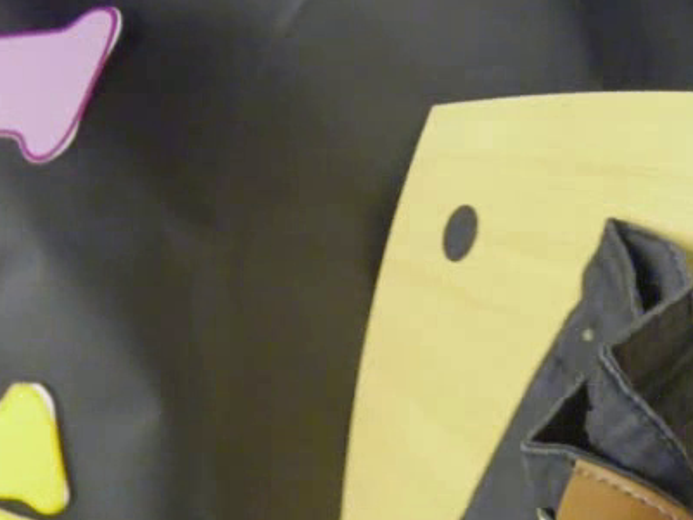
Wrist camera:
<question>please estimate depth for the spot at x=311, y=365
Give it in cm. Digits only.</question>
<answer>61.8</answer>
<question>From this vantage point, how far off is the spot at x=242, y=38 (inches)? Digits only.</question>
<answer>20.0</answer>
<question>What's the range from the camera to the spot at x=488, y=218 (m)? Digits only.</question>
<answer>0.467</answer>
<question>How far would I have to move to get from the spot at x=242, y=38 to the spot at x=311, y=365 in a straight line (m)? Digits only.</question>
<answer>0.401</answer>
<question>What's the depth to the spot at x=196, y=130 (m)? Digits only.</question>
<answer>0.518</answer>
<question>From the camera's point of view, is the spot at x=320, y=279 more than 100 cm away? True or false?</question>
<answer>False.</answer>
